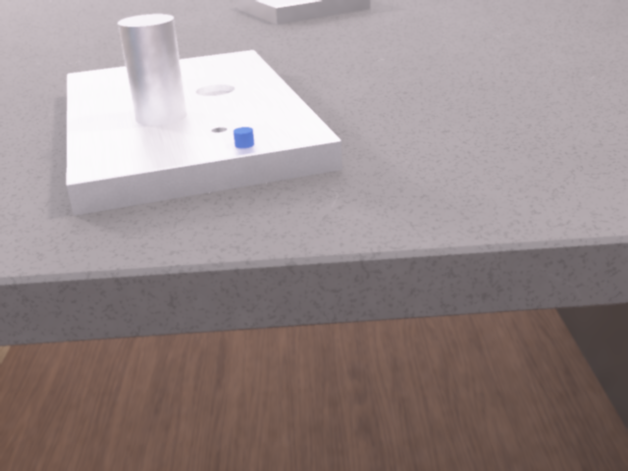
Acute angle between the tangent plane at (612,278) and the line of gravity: 0°
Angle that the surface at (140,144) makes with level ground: 0°
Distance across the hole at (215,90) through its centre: 22 mm
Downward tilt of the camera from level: 28°
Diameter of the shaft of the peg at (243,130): 9 mm
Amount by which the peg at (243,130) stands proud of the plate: 7 mm
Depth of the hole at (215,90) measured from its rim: 4 mm
